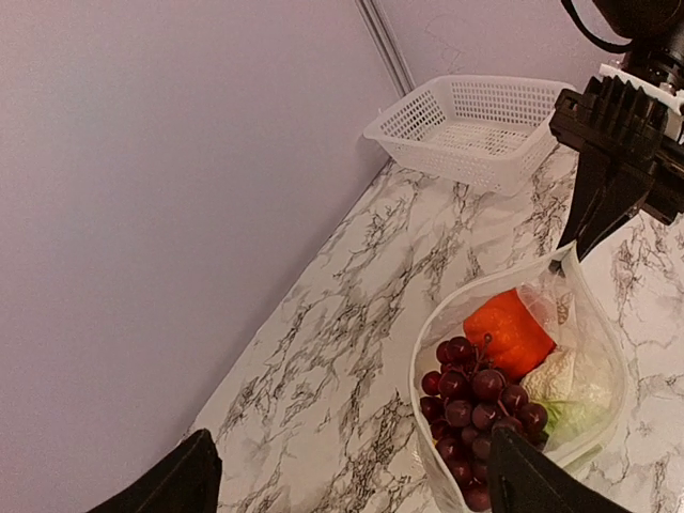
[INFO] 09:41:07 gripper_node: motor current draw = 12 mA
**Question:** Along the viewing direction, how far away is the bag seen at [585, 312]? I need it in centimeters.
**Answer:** 19.0 centimetres

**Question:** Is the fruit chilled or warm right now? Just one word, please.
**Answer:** Unknown

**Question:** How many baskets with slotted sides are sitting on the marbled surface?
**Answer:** There is one basket on the surface.

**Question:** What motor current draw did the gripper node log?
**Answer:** The gripper node logged a motor current draw of 12 mA.

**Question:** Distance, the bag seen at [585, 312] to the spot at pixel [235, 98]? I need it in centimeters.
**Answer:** 54.3 centimetres

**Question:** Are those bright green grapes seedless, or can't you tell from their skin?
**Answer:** The grapes are dark red, not green.

